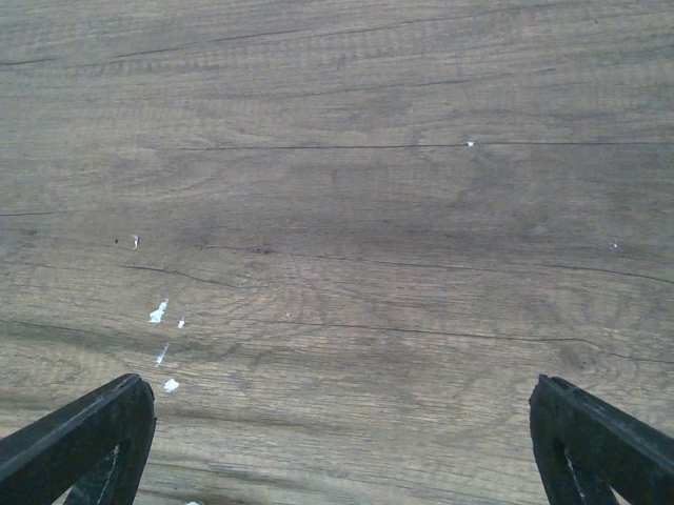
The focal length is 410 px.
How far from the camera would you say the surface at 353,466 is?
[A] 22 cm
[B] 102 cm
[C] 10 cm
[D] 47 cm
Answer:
[A] 22 cm
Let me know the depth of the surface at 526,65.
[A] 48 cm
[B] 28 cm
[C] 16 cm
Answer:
[B] 28 cm
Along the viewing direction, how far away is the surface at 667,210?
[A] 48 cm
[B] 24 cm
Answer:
[B] 24 cm
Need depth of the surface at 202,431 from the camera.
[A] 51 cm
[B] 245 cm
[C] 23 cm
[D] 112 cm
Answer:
[C] 23 cm
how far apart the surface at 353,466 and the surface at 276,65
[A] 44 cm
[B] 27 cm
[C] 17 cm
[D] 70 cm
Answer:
[B] 27 cm
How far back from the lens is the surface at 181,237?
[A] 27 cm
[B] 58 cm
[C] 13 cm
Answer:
[A] 27 cm
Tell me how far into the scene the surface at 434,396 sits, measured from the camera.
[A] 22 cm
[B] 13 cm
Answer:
[A] 22 cm
